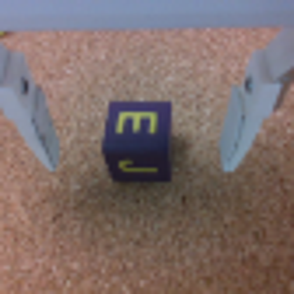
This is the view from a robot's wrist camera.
**The purple block — how wide is it in reality? (in cm) Digits only.**
3.2

